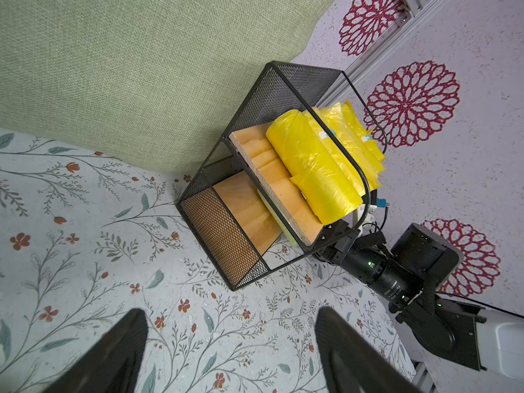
TCP correction for the green cushion @ (126, 78)	11 cm left and 9 cm up
the yellow roll @ (329, 193) offset left or right	10 cm right
